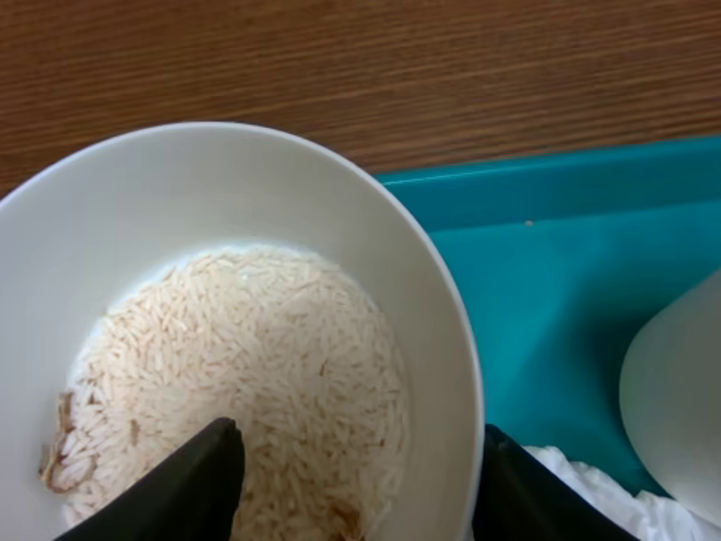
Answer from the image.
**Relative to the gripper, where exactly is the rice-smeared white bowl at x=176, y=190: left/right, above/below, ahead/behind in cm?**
It needs 4.3 centimetres to the left, 3.8 centimetres up and 4.4 centimetres forward.

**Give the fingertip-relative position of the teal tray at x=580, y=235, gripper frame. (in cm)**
Should be 6.8 centimetres to the right, 1.8 centimetres up and 6.5 centimetres forward.

